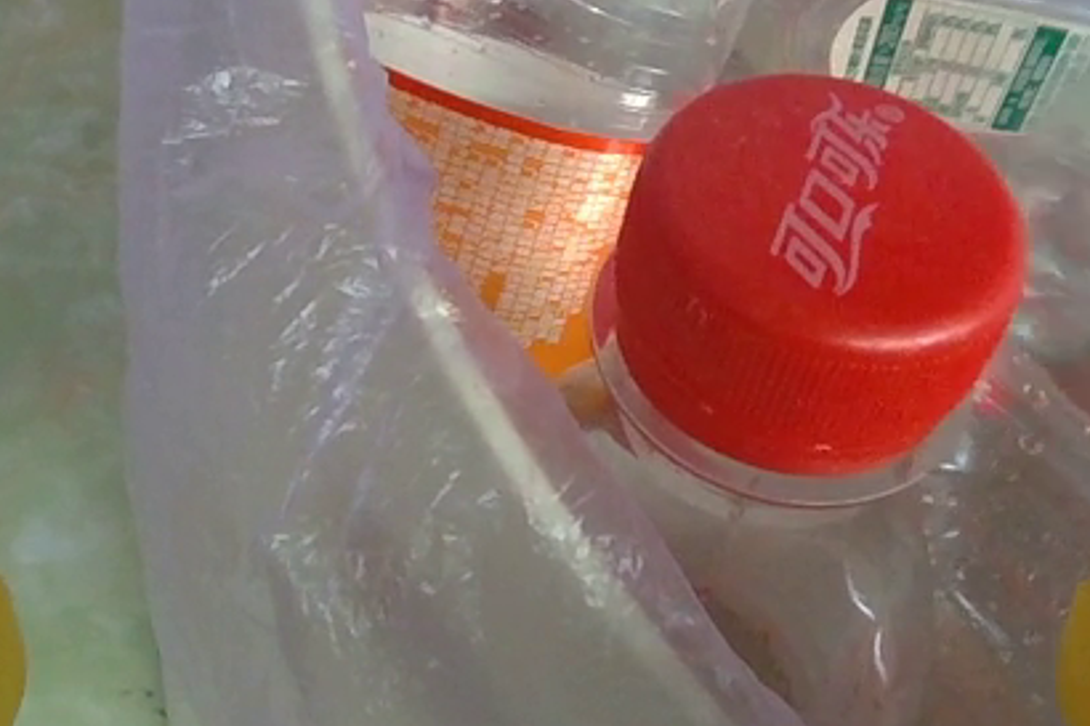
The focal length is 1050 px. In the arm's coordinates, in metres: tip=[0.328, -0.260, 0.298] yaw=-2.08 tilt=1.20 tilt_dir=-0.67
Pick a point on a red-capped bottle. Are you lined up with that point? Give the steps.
Red-capped bottle: pixel (817, 277)
Going straight down, the gripper lands at: (535, 565)
Gap right in the image ≈ 0.003 m
Gap up in the image ≈ 0.006 m
Image right, in the arm's axes = (cos(yaw), sin(yaw)) = (cos(-2.08), sin(-2.08)) = (-0.487, -0.873)
Image up, in the arm's axes = (-sin(yaw), cos(yaw)) = (0.873, -0.487)
Move = gap right · image right + gap up · image up = 0.003 · (-0.487, -0.873) + 0.006 · (0.873, -0.487) = (0.004, -0.006) m
Target = tip + move = (0.328, -0.260) + (0.004, -0.006) = (0.332, -0.266) m
Distance to move = √(0.004² + (-0.006)²) = 0.007 m
Lined up (within 0.02 m)? 0.007 < 0.02, so yes
